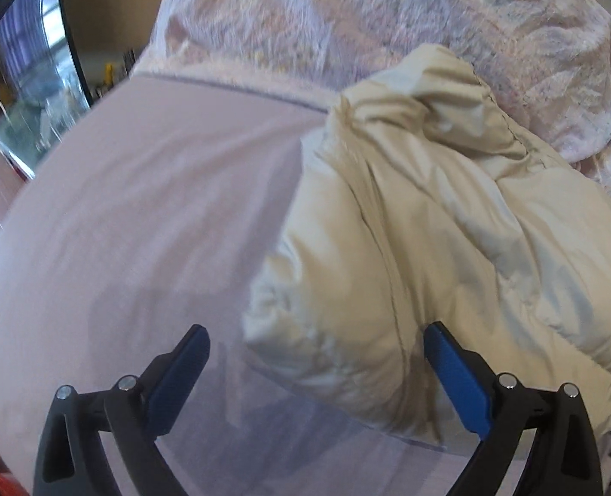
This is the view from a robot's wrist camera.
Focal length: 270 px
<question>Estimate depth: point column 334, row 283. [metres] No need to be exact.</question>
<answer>Around 0.09 m.</answer>
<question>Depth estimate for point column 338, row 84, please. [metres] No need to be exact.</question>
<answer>Around 0.22 m.</answer>
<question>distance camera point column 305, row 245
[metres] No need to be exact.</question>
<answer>Around 0.10 m.</answer>
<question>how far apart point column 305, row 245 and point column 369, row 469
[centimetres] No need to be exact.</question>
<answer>Around 15 cm.</answer>
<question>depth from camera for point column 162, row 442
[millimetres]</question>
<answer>Around 109 mm.</answer>
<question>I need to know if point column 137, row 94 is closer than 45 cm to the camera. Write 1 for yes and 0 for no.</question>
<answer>1</answer>
